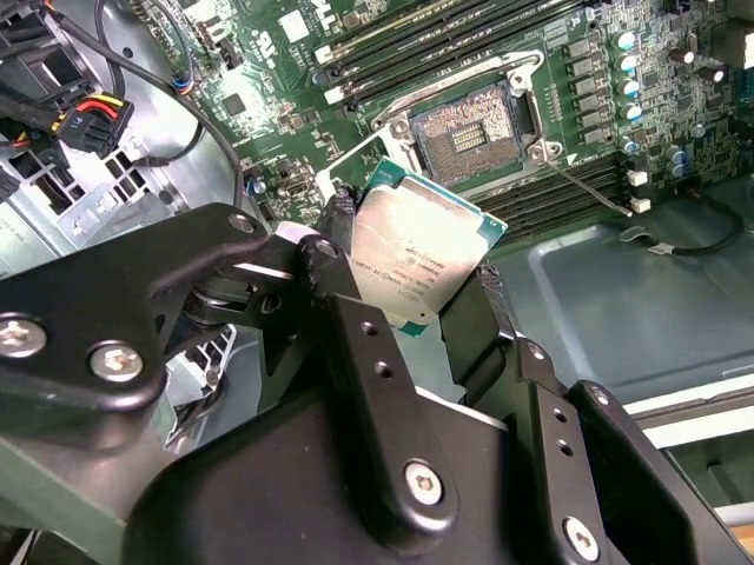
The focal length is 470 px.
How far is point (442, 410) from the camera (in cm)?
8.9
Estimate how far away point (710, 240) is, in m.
0.266
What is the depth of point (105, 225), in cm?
25.7
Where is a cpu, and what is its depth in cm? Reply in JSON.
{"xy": [418, 247], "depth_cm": 14.5}
